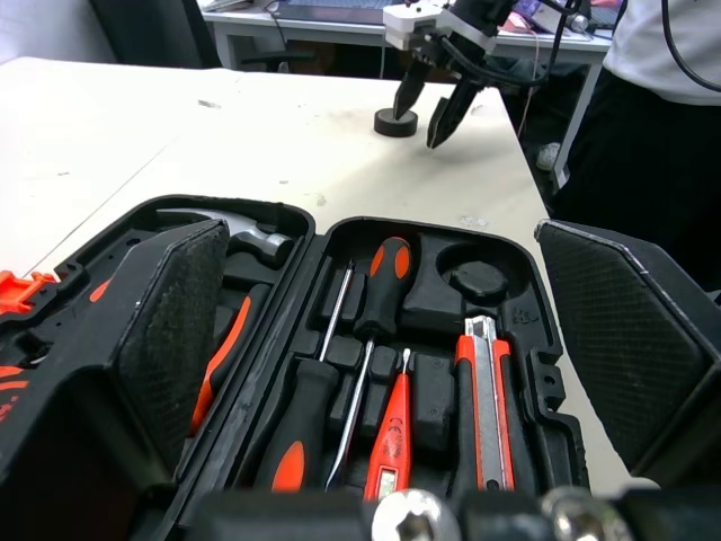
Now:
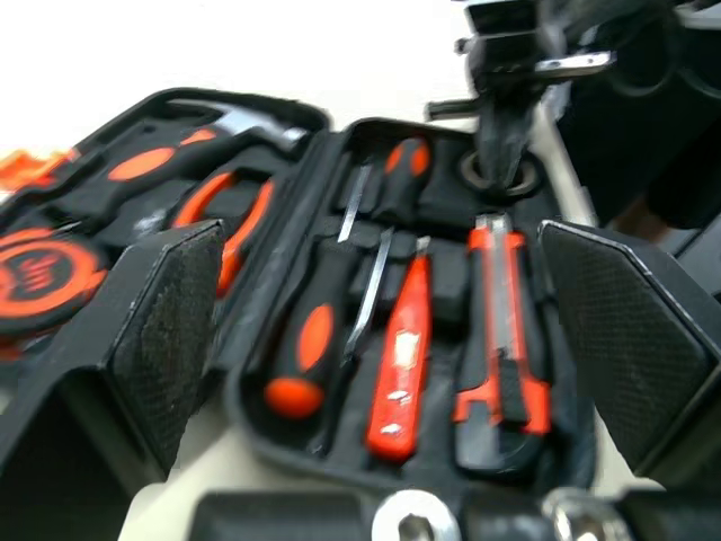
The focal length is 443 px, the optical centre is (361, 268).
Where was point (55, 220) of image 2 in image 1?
[29, 352]
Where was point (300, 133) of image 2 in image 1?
[283, 238]
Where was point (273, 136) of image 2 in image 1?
[257, 242]
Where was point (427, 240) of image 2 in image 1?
[409, 355]
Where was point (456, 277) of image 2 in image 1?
[442, 397]
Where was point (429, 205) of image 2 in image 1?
[414, 310]
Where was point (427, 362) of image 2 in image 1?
hidden
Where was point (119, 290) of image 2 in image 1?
on the gripper
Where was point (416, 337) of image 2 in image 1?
[398, 472]
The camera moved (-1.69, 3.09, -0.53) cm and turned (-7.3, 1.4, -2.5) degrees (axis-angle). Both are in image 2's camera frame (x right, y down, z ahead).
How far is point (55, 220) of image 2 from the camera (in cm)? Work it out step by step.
Match in image 1: (29, 352)
Lens distortion: small
With the camera's turn undone = (29, 352) rotated by (7.3, -1.4, 2.5) degrees = (14, 281)
Disparity in y = 281 - 220 = 61 px
Pixels from centre = 281 - 268 = 13 px
Depth = (focal length * move down - pixels from centre * move ahead) / disparity = (443 * 3.09 - 13 * (-0.53)) / 61 = (1368.87 - (-6.89)) / 61 = 1375.76 / 61 = 22.6 cm
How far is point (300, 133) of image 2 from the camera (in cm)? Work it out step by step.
Match in image 1: (283, 238)
Lens distortion: small
With the camera's turn undone = (283, 238) rotated by (7.3, -1.4, 2.5) degrees = (273, 177)
Disparity in y = 177 - 133 = 44 px
Pixels from centre = 177 - 268 = -91 px
Depth = (focal length * move down - pixels from centre * move ahead) / disparity = (443 * 3.09 - (-91) * (-0.53)) / 44 = (1368.87 - 48.23) / 44 = 1320.64 / 44 = 30.0 cm
